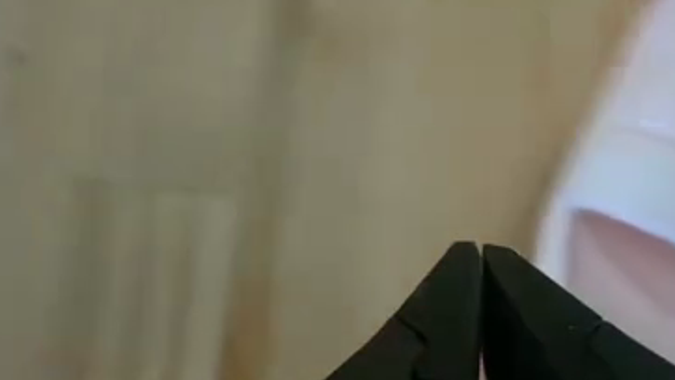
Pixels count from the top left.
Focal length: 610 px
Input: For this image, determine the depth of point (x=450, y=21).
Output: 194 millimetres
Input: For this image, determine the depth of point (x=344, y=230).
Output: 177 millimetres
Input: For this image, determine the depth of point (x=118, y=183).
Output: 165 millimetres
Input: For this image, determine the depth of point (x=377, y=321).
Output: 175 millimetres
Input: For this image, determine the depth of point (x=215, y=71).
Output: 175 millimetres
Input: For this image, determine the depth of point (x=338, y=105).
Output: 182 millimetres
